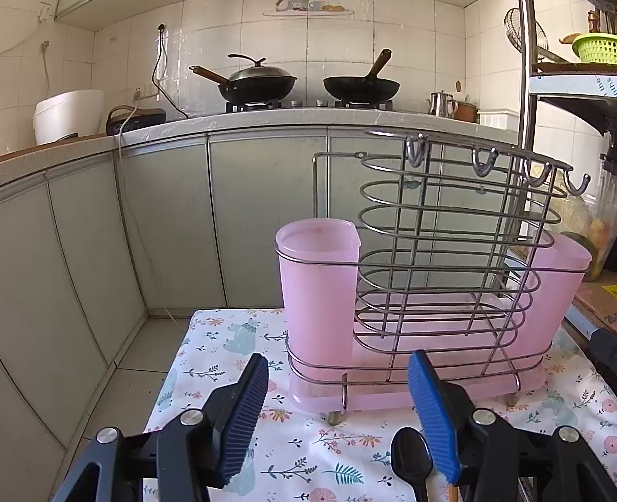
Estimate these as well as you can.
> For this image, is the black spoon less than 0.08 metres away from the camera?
nope
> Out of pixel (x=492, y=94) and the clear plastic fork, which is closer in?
no clear plastic fork in this image
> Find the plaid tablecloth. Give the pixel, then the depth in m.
not found
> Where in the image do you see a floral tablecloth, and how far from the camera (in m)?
(x=307, y=493), 0.179 metres
